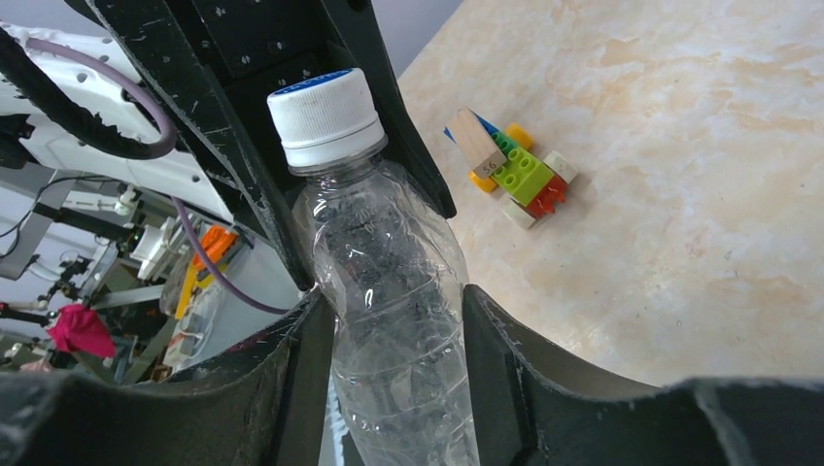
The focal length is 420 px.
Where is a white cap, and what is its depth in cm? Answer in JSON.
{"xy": [322, 109], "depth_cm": 11.6}
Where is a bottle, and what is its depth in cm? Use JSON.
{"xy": [382, 248], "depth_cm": 12.4}
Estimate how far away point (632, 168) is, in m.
0.296
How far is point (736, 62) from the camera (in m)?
0.273
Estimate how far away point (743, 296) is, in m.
0.218
